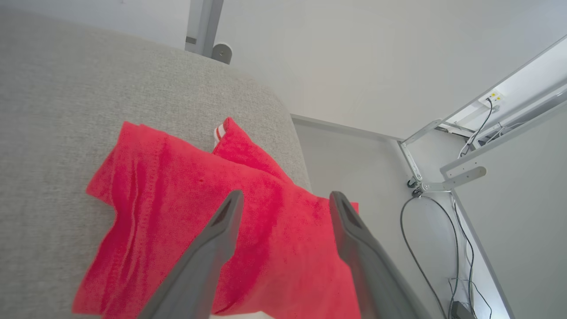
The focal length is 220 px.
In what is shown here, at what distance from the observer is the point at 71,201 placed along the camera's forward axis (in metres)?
0.151

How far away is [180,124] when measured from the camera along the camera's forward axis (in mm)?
232

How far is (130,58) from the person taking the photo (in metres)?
0.248

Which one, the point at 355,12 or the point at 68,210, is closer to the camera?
the point at 68,210

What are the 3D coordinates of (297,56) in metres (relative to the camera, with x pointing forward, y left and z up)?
(0.573, -0.037, 0.269)

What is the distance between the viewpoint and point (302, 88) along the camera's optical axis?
2.200ft

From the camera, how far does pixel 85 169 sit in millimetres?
165

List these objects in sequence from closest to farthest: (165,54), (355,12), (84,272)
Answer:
(84,272) → (165,54) → (355,12)

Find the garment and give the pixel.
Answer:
(168, 191)

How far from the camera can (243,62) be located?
1.804 ft

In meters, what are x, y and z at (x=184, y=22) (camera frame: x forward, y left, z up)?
(0.396, 0.180, 0.252)

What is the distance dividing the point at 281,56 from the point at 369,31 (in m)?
0.231

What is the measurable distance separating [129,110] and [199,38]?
352 mm

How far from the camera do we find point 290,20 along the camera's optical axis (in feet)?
1.604

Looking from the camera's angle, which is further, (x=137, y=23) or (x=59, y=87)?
(x=137, y=23)

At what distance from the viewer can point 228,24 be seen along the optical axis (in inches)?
18.30

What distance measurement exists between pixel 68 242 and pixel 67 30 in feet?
0.785

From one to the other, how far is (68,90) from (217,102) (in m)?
0.143
